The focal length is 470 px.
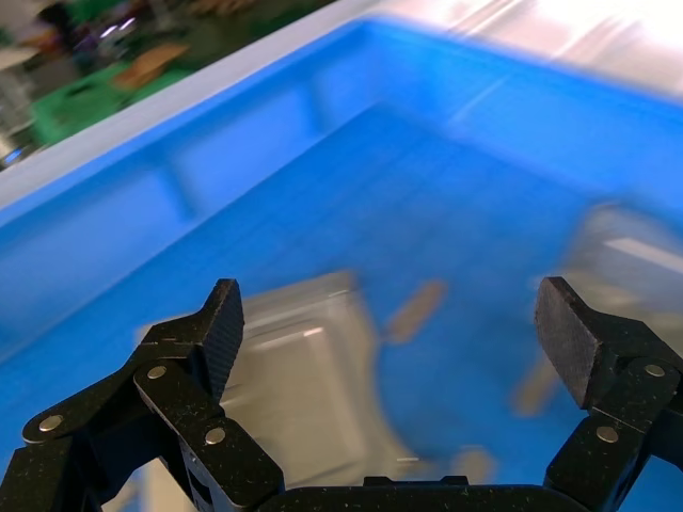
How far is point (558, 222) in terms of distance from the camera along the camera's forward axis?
32.5 cm

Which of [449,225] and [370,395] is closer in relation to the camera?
[370,395]

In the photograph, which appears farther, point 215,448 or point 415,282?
point 415,282

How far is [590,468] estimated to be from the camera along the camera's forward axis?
76mm

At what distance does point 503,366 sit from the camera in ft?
0.82

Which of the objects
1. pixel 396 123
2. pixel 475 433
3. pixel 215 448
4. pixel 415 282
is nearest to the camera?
pixel 215 448

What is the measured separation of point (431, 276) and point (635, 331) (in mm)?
188

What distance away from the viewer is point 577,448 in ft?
0.26

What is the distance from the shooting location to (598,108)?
0.31 meters

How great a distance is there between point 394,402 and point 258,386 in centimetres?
7.8

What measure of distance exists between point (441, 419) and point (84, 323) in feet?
0.81

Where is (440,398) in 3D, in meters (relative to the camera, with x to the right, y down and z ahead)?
(0.053, 0.076, 0.244)

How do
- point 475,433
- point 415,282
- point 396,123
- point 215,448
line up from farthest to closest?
point 396,123
point 415,282
point 475,433
point 215,448

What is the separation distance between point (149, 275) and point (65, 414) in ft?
0.86

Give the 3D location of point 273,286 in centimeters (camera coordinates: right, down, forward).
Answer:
(-4.6, 2.1, 32.0)

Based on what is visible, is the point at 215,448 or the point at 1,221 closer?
the point at 215,448

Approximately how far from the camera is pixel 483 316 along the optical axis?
277mm

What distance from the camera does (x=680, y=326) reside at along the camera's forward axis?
0.25 m

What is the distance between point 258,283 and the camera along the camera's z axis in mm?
324

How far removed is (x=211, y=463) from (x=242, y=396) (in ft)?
0.62

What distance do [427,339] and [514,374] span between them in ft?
0.17

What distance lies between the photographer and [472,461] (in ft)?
0.71

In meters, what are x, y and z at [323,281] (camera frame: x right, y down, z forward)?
(-0.012, 0.017, 0.318)
